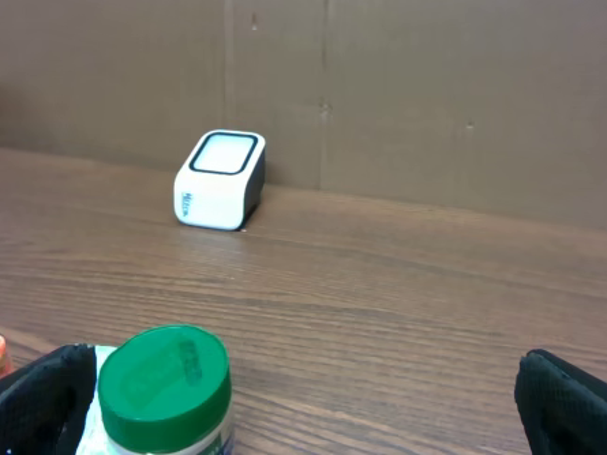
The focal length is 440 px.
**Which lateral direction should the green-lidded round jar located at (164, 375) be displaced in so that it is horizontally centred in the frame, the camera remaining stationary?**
right

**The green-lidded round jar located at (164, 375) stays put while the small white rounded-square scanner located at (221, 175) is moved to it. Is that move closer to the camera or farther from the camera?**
closer

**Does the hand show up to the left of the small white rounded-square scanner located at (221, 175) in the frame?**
nope

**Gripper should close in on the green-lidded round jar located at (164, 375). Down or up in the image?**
down

